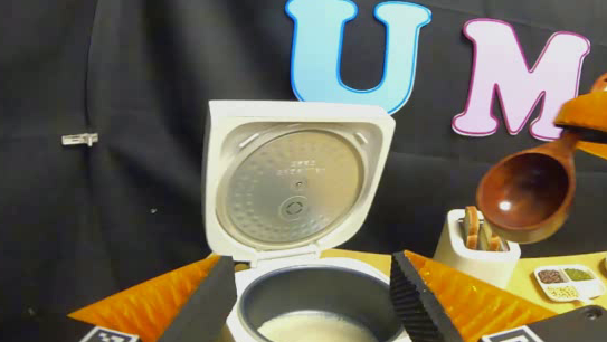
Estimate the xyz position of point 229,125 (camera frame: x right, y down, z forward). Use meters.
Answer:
(-0.076, -0.051, 0.359)

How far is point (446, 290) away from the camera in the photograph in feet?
0.39

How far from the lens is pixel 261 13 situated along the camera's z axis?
0.75 meters

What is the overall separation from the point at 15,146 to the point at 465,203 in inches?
41.98

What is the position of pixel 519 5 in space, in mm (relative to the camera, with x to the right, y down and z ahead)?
(522, -416, 648)

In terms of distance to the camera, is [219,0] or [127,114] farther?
[127,114]

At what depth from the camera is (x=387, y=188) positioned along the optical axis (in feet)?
2.77

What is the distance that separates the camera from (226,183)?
1.317 ft

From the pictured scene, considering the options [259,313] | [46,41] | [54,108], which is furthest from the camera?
[54,108]

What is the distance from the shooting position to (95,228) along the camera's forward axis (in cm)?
88.9

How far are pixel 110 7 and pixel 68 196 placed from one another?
22.43 inches

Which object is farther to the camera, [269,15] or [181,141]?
[181,141]

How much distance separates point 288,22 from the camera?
751 millimetres

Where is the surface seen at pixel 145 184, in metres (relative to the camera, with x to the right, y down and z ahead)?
(-0.417, 0.058, 0.894)

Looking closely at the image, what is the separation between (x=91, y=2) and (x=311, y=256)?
2.748 ft

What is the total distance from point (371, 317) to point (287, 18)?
2.332 feet

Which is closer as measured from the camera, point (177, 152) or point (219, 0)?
point (219, 0)

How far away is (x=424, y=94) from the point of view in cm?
76.2

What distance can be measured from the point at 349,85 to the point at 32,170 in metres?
0.79

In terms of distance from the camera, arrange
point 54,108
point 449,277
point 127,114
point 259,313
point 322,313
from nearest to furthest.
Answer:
1. point 449,277
2. point 259,313
3. point 322,313
4. point 54,108
5. point 127,114

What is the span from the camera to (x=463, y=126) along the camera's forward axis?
2.524 feet

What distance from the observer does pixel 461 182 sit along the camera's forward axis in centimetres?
81.1

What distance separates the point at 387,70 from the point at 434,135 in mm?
204
